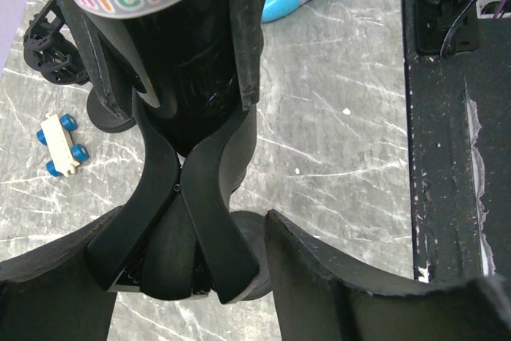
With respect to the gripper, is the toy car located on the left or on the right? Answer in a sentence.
Relative to the end effector, the toy car falls on the left.

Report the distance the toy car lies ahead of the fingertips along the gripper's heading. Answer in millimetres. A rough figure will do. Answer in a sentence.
Moving straight along its axis, the tool tip reaches the level of the toy car after 254 mm.

